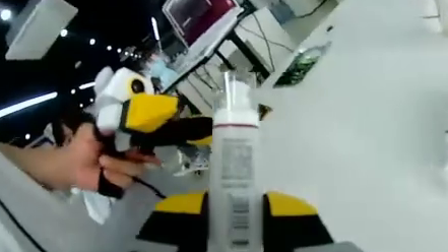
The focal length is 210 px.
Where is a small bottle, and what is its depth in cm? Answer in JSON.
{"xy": [235, 247], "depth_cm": 8.7}
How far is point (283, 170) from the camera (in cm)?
29.6
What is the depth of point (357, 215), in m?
0.17
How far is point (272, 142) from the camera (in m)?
0.37
